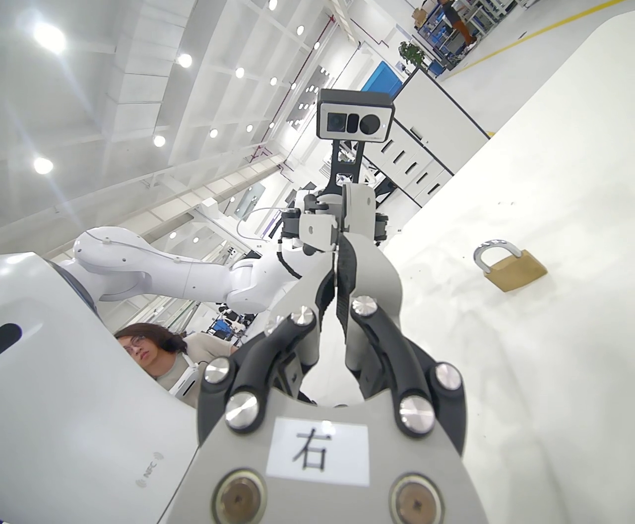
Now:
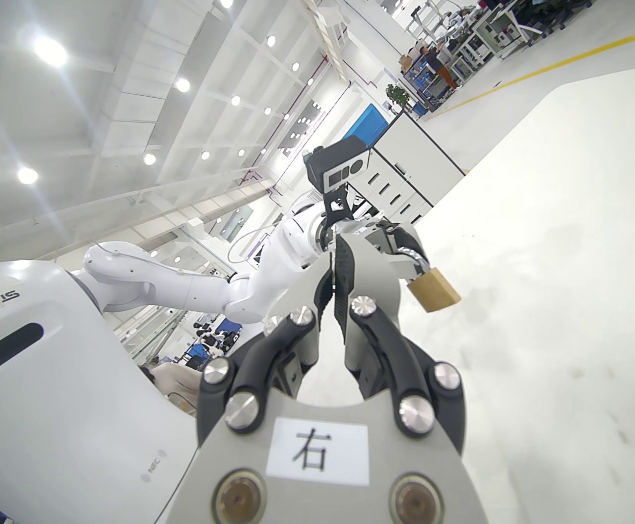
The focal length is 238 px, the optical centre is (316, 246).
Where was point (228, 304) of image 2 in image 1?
[230, 293]
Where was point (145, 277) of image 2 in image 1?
[139, 266]
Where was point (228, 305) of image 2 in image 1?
[230, 294]
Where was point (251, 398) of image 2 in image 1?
on the gripper
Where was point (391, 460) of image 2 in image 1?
on the gripper
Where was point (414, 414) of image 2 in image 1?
on the gripper
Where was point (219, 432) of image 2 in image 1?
on the gripper
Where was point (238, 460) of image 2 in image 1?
on the gripper
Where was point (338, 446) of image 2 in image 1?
on the gripper
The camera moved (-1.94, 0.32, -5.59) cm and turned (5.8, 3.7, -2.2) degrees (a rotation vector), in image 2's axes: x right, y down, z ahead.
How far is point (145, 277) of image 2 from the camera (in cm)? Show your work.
Same point in image 1: (139, 266)
Lens distortion: too large to triangulate
Depth ≈ 47.6 cm
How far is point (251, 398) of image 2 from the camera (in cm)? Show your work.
Same point in image 1: it moves with the camera, so can't triangulate
Depth ≈ 6.7 cm
